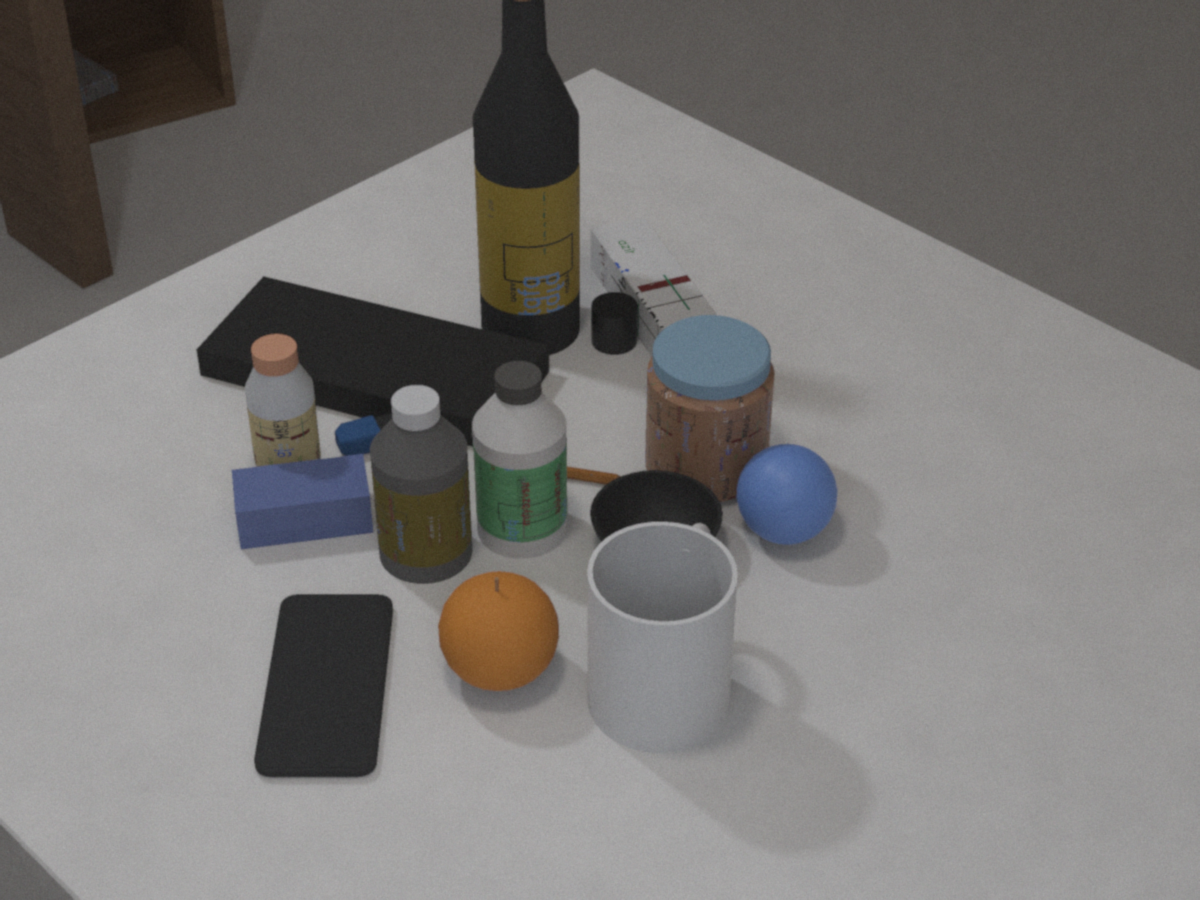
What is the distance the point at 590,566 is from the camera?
3.861 ft

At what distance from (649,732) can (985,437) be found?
1.279 ft

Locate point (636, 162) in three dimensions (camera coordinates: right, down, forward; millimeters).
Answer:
(31, -248, 1725)

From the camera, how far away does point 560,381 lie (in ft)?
4.89

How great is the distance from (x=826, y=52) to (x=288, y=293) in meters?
1.93

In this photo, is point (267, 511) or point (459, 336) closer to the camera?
point (267, 511)

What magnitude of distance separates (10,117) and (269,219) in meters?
0.40

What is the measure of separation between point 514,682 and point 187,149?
2006 mm

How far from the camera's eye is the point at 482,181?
1430 millimetres

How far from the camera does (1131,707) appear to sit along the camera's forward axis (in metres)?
1.24

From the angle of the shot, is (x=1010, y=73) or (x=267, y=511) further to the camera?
(x=1010, y=73)

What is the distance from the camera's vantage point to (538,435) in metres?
1.28

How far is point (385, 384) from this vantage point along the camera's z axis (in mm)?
1444

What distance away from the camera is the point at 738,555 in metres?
1.34

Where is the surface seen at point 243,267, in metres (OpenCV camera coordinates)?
(-0.285, -0.146, 1.602)

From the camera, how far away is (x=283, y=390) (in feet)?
4.40

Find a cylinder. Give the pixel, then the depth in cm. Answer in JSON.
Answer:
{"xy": [614, 323], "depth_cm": 149.6}

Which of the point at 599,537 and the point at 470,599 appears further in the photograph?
the point at 599,537
